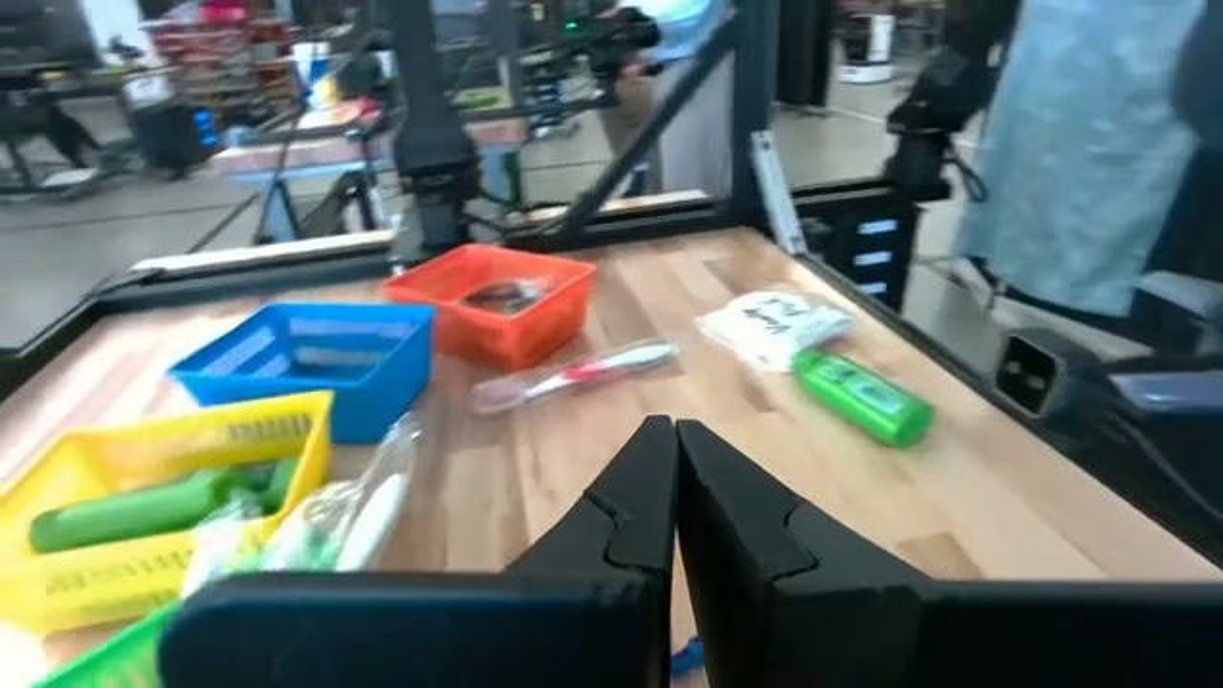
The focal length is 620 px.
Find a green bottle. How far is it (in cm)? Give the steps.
Position in the image: (860, 394)
Opposite edges: (793, 360), (924, 434)
Size in the image = √((924 - 793)² + (434 - 360)²) = 150 px
Real size ≈ 9.6 cm
Distance = focal length · real size / size in the image = 620 · 9.6 / 150 = 39.7 cm
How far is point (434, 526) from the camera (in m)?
0.34
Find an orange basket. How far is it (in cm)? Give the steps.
Position in the image: (482, 335)
Opposite edges: (382, 287), (584, 322)
Size in the image = √((584 - 382)² + (322 - 287)²) = 205 px
Real size ≈ 16.5 cm
Distance = focal length · real size / size in the image = 620 · 16.5 / 205 = 49.9 cm
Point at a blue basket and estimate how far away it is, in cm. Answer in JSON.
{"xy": [350, 350], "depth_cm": 48.2}
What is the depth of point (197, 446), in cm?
35.7
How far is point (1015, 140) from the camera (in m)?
1.95
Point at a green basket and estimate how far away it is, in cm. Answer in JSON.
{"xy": [121, 662], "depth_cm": 22.3}
